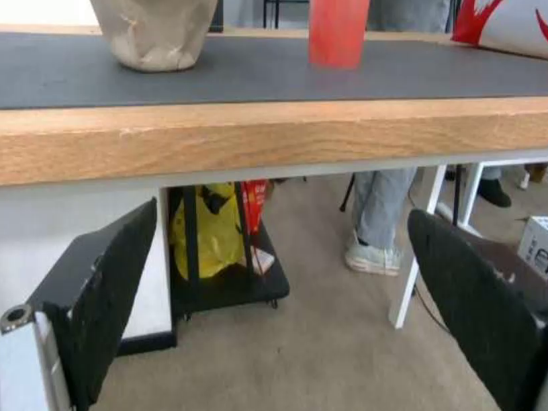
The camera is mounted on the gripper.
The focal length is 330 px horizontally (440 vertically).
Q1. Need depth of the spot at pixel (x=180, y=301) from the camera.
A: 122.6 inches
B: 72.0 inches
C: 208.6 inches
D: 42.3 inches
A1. D

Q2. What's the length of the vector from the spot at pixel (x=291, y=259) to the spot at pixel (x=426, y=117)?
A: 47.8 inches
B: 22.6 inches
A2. A

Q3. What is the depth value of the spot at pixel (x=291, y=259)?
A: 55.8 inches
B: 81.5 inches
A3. A

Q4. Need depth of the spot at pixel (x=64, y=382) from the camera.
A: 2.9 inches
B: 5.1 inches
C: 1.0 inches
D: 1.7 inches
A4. A

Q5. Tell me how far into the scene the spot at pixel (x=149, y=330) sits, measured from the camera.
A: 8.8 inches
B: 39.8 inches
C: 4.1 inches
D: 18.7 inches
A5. B

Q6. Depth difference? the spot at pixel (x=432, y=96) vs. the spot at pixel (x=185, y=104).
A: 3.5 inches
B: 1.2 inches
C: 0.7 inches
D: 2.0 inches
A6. D

